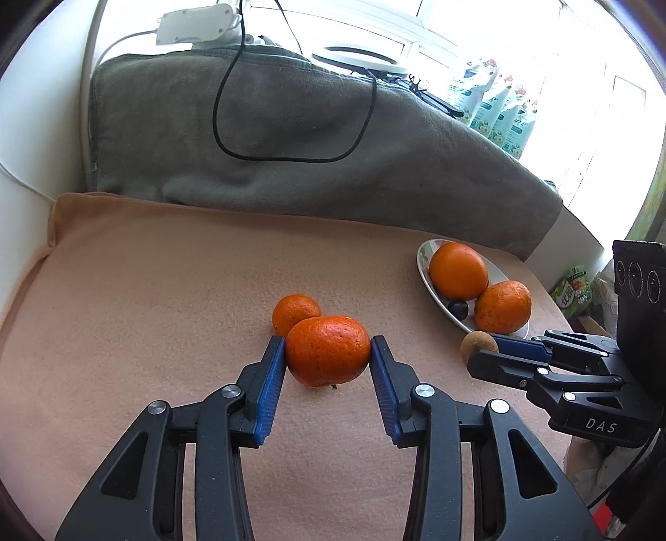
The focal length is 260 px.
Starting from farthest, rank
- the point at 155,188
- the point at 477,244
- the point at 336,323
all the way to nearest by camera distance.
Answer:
the point at 477,244 → the point at 155,188 → the point at 336,323

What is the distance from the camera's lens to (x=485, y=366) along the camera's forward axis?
12.6cm

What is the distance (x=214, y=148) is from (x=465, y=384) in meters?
0.346

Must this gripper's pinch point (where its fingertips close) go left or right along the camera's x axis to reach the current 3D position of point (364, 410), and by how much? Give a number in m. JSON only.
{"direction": "right", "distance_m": 0.026}

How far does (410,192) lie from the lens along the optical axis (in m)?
0.298

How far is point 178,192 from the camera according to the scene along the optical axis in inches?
9.94

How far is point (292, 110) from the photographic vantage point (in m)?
0.213

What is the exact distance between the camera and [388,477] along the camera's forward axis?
0.412 feet

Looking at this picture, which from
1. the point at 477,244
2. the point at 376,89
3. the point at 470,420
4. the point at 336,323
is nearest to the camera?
the point at 470,420

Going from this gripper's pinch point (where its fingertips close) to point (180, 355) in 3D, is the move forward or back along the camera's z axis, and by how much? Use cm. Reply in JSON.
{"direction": "forward", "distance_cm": 2.3}

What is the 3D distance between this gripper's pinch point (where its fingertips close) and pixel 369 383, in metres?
0.076

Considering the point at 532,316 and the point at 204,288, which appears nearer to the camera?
the point at 204,288

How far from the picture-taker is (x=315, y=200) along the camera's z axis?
282 millimetres

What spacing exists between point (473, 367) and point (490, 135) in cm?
58.2

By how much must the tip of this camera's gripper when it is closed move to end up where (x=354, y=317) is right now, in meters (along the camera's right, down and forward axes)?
(0.024, 0.002, 0.097)

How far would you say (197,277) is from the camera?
20.8 centimetres

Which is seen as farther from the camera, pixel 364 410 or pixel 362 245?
pixel 362 245

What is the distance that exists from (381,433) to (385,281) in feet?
0.537

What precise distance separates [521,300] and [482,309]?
4.6 cm

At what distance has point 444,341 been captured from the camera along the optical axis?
0.767ft

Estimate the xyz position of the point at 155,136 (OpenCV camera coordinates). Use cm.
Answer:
(-19.3, -15.7, 20.5)

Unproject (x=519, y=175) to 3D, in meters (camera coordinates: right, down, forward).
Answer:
(0.317, -0.168, 0.312)

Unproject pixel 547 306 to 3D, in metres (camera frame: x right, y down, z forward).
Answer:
(0.429, 0.059, 0.360)

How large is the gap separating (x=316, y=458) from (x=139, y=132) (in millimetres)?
350

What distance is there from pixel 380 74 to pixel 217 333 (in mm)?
532

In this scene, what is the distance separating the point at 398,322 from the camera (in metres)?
0.237

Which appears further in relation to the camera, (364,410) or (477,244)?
(477,244)
